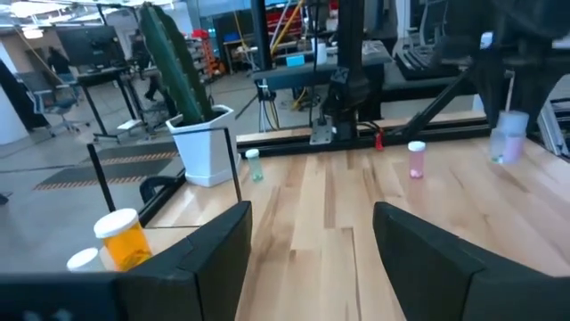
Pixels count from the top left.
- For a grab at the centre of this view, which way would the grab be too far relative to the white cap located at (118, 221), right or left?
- Right.
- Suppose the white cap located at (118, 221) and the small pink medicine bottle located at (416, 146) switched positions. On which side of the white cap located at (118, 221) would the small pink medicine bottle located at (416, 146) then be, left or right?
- Left.
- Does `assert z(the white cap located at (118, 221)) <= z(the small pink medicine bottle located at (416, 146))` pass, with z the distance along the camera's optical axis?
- Yes.
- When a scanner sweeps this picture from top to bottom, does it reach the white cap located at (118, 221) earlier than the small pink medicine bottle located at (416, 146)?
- No.
